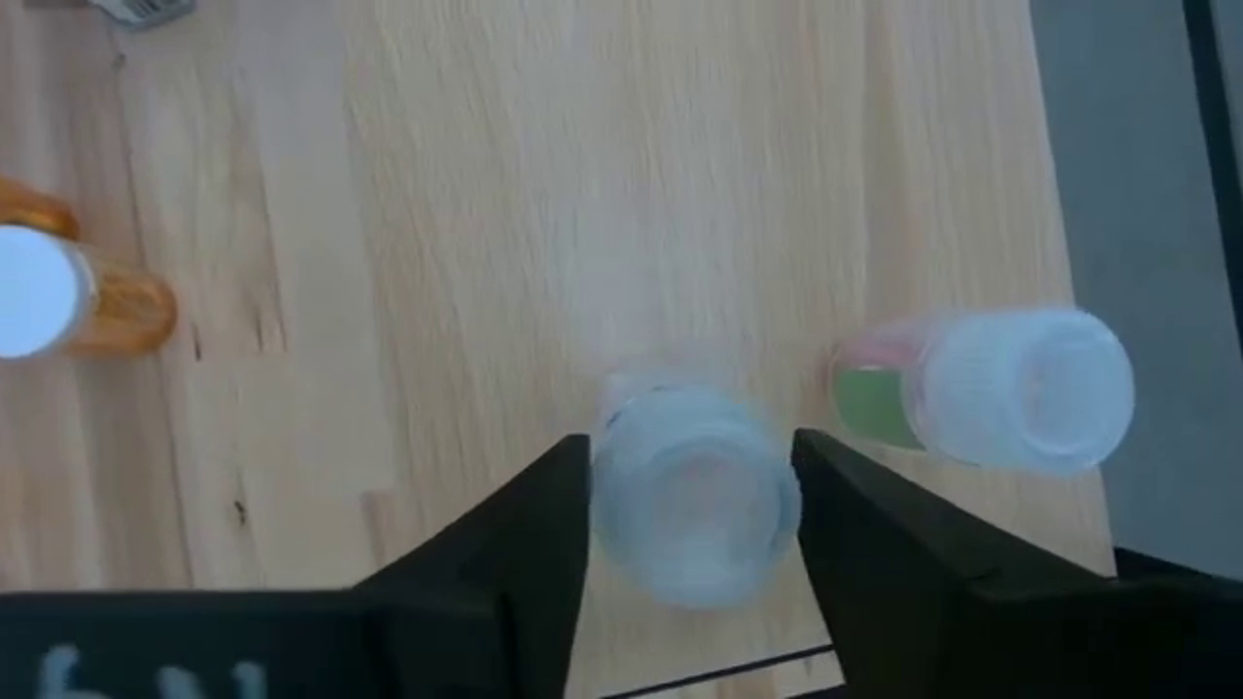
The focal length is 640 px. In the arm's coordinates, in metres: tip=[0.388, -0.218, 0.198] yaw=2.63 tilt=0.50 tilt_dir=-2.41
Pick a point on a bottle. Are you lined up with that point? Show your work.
Bottle: pixel (84, 303)
Going straight down, the gripper lands at: (691, 463)
Offset right in the picture ≈ -0.180 m
Offset up in the picture ≈ 0.048 m
Picture right, in the arm's axes = (cos(yaw), sin(yaw)) = (cos(2.63), sin(2.63)) = (-0.872, 0.490)
Picture up, in the arm's axes = (-sin(yaw), cos(yaw)) = (-0.490, -0.872)
Move = offset right * picture right + offset up * picture up = -0.180 * (-0.872, 0.490) + 0.048 * (-0.490, -0.872) = (0.133, -0.130) m
Goal = tip + move = (0.388, -0.218) + (0.133, -0.130) = (0.521, -0.348) m
Distance to move = sqrt(0.133^2 + (-0.130)^2) = 0.186 m
Lined up (within 0.02 m)? 0.186 >= 0.02, so no
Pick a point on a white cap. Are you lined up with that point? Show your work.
White cap: pixel (45, 274)
Going straight down, the gripper lands at: (691, 463)
Offset right in the picture ≈ -0.190 m
Offset up in the picture ≈ 0.057 m
Picture right, in the arm's axes = (cos(yaw), sin(yaw)) = (cos(2.63), sin(2.63)) = (-0.872, 0.490)
Picture up, in the arm's axes = (-sin(yaw), cos(yaw)) = (-0.490, -0.872)
Move = offset right * picture right + offset up * picture up = -0.190 * (-0.872, 0.490) + 0.057 * (-0.490, -0.872) = (0.138, -0.143) m
Goal = tip + move = (0.388, -0.218) + (0.138, -0.143) = (0.526, -0.361) m
Distance to move = sqrt(0.138^2 + (-0.143)^2) = 0.199 m
Lined up (within 0.02 m)? 0.199 >= 0.02, so no
